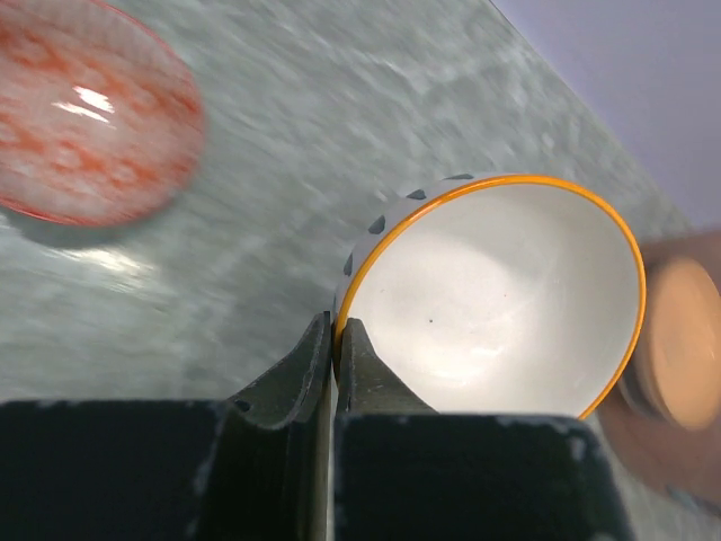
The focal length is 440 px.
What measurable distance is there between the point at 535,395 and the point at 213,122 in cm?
26.7

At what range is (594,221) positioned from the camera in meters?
0.149

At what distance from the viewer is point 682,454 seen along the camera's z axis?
0.508 metres

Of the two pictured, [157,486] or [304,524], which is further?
[304,524]

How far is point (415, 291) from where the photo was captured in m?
0.182

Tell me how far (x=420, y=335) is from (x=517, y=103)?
39.6 centimetres

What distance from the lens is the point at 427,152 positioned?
410 millimetres

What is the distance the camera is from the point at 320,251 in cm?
34.5

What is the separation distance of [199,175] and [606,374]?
10.45 inches

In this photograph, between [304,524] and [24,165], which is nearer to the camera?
[304,524]

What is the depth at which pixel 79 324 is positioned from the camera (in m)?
0.258

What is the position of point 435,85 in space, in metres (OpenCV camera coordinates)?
(0.073, -0.181, 0.421)

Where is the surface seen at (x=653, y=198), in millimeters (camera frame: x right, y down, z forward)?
(429, -108, 634)

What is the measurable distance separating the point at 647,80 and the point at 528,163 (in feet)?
0.592

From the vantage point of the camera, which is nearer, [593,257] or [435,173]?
[593,257]

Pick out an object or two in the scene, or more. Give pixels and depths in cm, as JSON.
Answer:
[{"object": "small cream bowl", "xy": [496, 299], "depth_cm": 18.9}, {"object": "red-patterned bowl", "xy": [90, 141], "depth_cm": 25.9}]

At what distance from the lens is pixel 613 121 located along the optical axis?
0.575m

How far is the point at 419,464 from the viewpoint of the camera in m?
0.031
